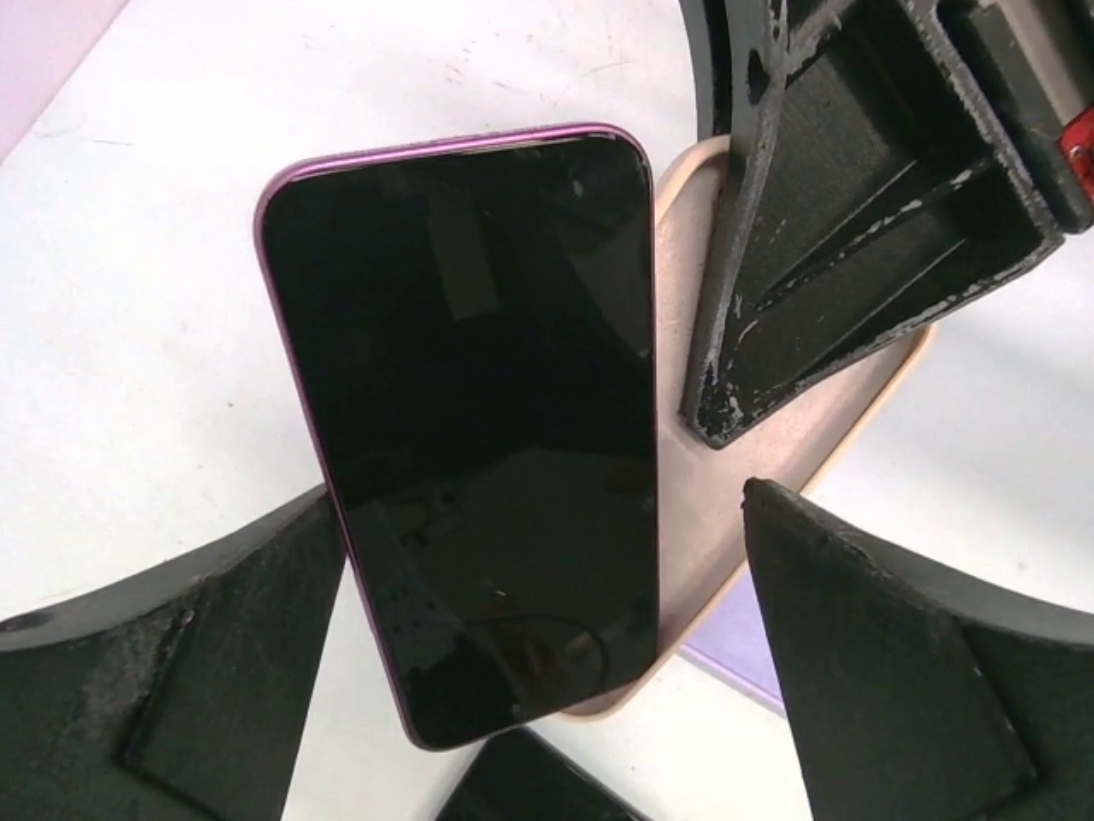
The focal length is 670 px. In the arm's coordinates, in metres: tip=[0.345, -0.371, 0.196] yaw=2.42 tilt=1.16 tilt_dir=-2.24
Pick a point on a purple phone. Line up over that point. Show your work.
Purple phone: pixel (462, 283)
Going straight down, the gripper lands at: (544, 494)
Offset right in the image: about -0.008 m
Offset up in the image: about 0.029 m
Image right, in the arm's axes = (cos(yaw), sin(yaw)) = (cos(2.42), sin(2.42)) = (-0.751, 0.661)
Image up, in the arm's axes = (-sin(yaw), cos(yaw)) = (-0.661, -0.751)
Move = offset right * image right + offset up * image up = -0.008 * (-0.751, 0.661) + 0.029 * (-0.661, -0.751) = (-0.013, -0.027) m
Target = tip + move = (0.345, -0.371) + (-0.013, -0.027) = (0.332, -0.398) m
Distance to move = sqrt((-0.013)^2 + (-0.027)^2) = 0.030 m
Already lined up (within 0.02 m)? 0.030 >= 0.02, so no
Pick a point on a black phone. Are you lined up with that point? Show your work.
Black phone: pixel (518, 779)
Going straight down, the gripper lands at: (544, 494)
Offset right in the image: about -0.035 m
Offset up in the image: about -0.098 m
Image right, in the arm's axes = (cos(yaw), sin(yaw)) = (cos(2.42), sin(2.42)) = (-0.751, 0.661)
Image up, in the arm's axes = (-sin(yaw), cos(yaw)) = (-0.661, -0.751)
Move = offset right * image right + offset up * image up = -0.035 * (-0.751, 0.661) + (-0.098) * (-0.661, -0.751) = (0.091, 0.050) m
Target = tip + move = (0.345, -0.371) + (0.091, 0.050) = (0.436, -0.321) m
Distance to move = sqrt(0.091^2 + 0.050^2) = 0.104 m
Lined up (within 0.02 m)? 0.104 >= 0.02, so no
